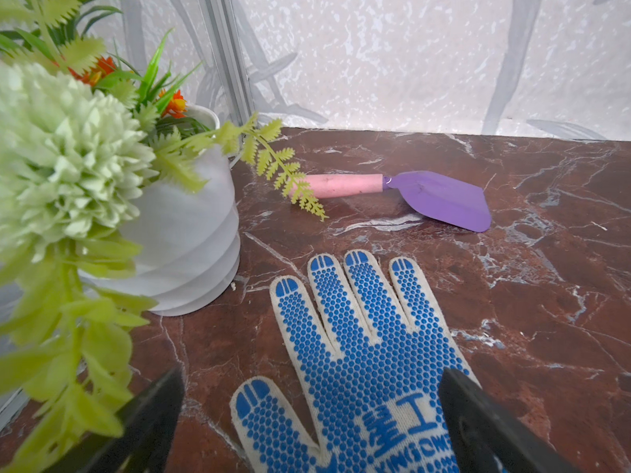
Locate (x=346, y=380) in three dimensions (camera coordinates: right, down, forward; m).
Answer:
(0.019, 0.084, 0.165)

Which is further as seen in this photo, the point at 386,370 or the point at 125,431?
the point at 386,370

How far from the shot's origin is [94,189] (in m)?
0.08

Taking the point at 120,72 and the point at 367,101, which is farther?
the point at 367,101

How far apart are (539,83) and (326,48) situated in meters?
0.28

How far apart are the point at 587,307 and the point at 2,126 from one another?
1.015 feet

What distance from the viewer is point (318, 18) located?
1.190 feet

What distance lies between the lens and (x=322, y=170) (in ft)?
1.11

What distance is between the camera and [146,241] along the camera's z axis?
14.3 centimetres

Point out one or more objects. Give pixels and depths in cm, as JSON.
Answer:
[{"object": "dotted glove", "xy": [360, 369], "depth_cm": 16.9}]

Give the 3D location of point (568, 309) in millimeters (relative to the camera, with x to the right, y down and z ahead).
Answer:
(178, 48, 190)

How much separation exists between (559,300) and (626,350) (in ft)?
0.13

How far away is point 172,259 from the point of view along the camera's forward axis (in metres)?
0.16

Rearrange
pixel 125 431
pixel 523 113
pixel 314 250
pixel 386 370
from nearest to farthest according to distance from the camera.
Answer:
pixel 125 431 → pixel 386 370 → pixel 314 250 → pixel 523 113

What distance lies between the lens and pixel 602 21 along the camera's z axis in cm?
29.4

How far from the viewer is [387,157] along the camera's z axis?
345 millimetres

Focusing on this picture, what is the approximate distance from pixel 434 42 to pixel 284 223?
0.30m

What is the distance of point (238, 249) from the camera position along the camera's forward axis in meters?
0.23
